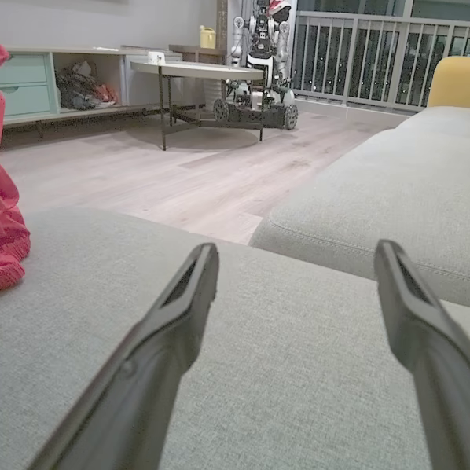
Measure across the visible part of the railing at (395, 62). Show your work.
Actual size: about 83.7 cm
Endpoints: (393, 108), (399, 17)
Apparent size = sqrt((399 - 393)^2 + (108 - 17)^2) = 91 px
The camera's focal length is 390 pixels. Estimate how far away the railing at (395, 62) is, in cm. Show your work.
Distance from the camera = focal length * actual size / apparent size = 390 * 83.7 / 91 = 358.7 cm
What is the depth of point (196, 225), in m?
1.382
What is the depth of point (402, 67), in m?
3.773
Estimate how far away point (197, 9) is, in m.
3.351
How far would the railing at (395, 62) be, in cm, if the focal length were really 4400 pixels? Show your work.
Distance from the camera = focal length * actual size / apparent size = 4400 * 83.7 / 91 = 4047.0 cm
